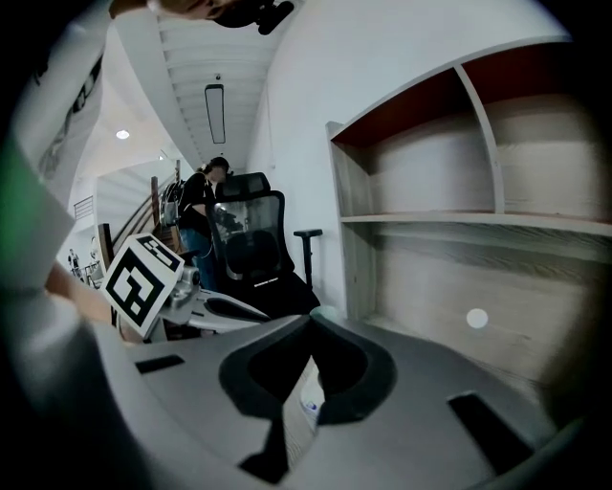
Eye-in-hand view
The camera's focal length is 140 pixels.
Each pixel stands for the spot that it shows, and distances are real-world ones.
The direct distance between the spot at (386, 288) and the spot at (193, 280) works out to 0.48 m.
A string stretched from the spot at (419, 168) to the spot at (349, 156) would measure 0.18 m.
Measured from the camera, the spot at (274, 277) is 0.89 m away.
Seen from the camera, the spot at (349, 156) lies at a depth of 0.35 m.
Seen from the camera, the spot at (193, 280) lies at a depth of 0.15 m.
